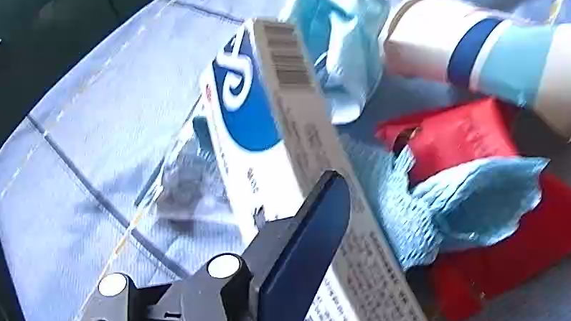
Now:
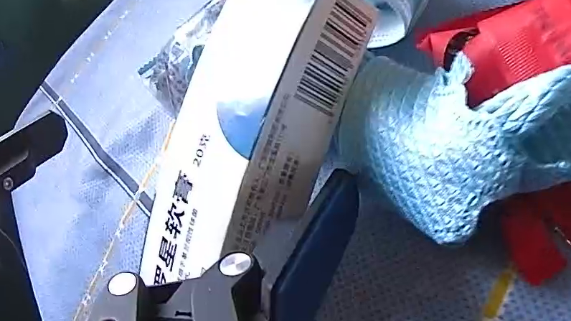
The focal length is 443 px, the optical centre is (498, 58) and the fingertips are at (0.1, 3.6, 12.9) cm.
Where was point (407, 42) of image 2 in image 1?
[363, 122]
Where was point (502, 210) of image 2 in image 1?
[430, 267]
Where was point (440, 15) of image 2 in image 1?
[392, 106]
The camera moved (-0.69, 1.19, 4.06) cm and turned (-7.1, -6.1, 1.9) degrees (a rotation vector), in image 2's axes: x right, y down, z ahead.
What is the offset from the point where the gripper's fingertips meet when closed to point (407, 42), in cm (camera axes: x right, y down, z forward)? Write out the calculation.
Match in image 1: (363, 122)
Lens distortion: too large to triangulate
Depth ≈ 17.9 cm
Right of the camera = (x − centre x) × depth ÷ focal length = (407 − 498) × 17.9 ÷ 443 = -3.7 cm
Down from the camera = (y − centre y) × depth ÷ focal length = (42 − 58) × 17.9 ÷ 443 = -0.6 cm
Offset = (right, down, depth) − fingertips = (-3.7, -0.6, 17.9) − (0.1, 3.6, 12.9) = (-3.8, -4.2, 5.0) cm
If I closed now, would that point be between the fingertips? no
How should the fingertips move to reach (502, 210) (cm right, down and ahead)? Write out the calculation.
Match in image 1: (430, 267)
Lens distortion: too large to triangulate
Depth ≈ 11.3 cm
Right of the camera = (x − centre x) × depth ÷ focal length = (502 − 498) × 11.3 ÷ 443 = 0.1 cm
Down from the camera = (y − centre y) × depth ÷ focal length = (210 − 58) × 11.3 ÷ 443 = 3.9 cm
Offset = (right, down, depth) − fingertips = (0.1, 3.9, 11.3) − (0.1, 3.6, 12.9) = (0.0, 0.3, -1.6) cm
If I closed now, would that point be between the fingertips? yes
